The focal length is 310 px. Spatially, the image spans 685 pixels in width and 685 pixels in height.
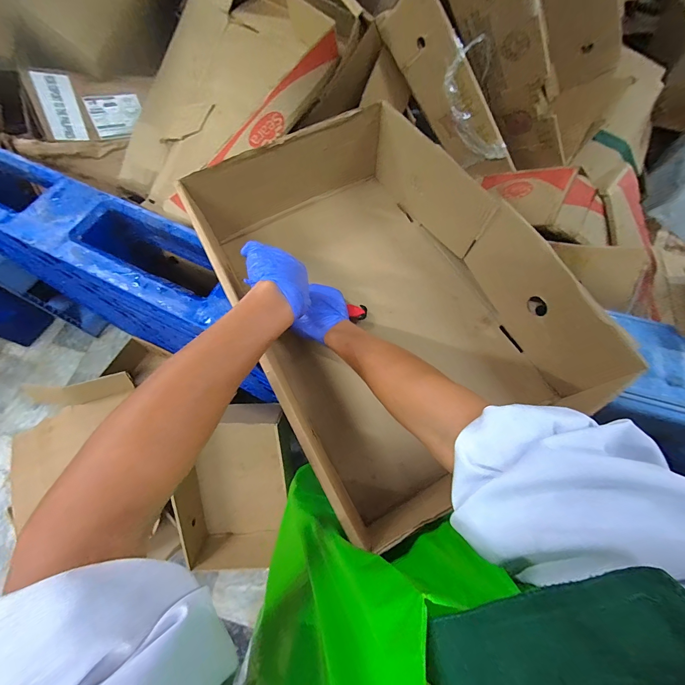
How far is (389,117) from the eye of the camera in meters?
0.552

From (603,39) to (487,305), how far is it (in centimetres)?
92.5

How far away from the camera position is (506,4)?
661mm

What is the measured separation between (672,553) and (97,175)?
1.305 meters

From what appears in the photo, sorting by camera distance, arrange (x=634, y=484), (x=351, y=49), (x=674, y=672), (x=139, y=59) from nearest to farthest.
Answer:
1. (x=674, y=672)
2. (x=634, y=484)
3. (x=351, y=49)
4. (x=139, y=59)

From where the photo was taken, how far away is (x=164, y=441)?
21.1 cm

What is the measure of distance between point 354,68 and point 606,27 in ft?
2.248

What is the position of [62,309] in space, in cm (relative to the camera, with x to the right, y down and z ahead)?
(-124.7, -14.6, 139.6)

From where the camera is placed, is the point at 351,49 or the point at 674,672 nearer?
the point at 674,672

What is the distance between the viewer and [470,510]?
221 mm

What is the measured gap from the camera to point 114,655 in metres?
0.133

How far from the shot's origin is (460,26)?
2.364 ft

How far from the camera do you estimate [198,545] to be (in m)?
1.110

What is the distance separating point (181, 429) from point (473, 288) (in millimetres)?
525

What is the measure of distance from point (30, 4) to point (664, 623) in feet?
4.486

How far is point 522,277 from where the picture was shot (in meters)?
0.490

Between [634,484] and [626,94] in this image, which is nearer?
[634,484]

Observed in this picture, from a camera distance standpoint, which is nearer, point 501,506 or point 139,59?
point 501,506

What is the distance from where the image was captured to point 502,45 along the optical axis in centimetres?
72.1

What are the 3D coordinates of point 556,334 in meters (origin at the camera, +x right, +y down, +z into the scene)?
(0.320, -0.012, 0.469)

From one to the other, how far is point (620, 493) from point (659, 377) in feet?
1.689

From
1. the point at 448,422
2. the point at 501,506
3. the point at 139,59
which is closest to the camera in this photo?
the point at 501,506

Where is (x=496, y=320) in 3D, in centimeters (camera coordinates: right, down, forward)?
(27.2, -3.9, 55.5)
